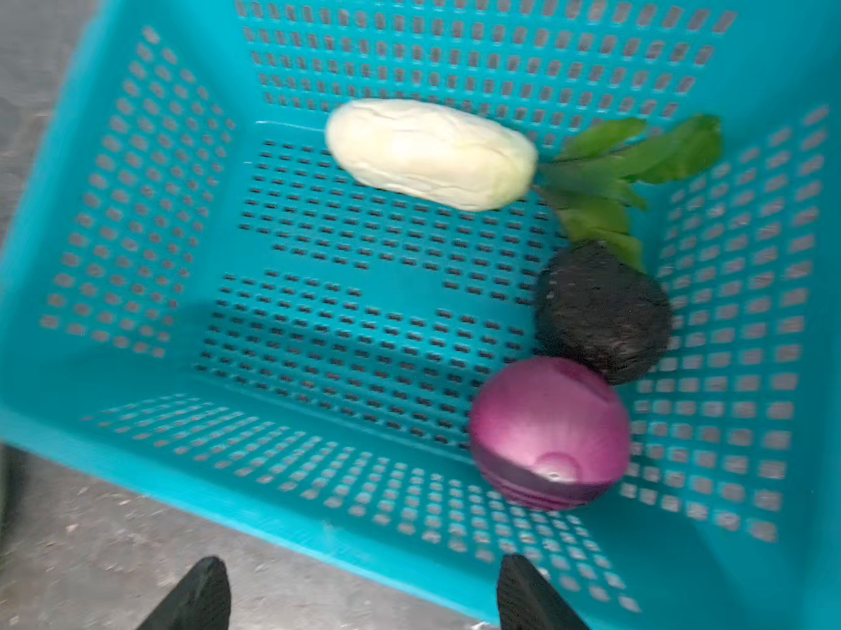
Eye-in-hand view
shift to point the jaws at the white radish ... 4.2 cm right, 7.4 cm up
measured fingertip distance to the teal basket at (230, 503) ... 8.5 cm
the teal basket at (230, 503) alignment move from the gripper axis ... 5.0 cm left, 3.5 cm down
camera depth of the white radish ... 23.6 cm
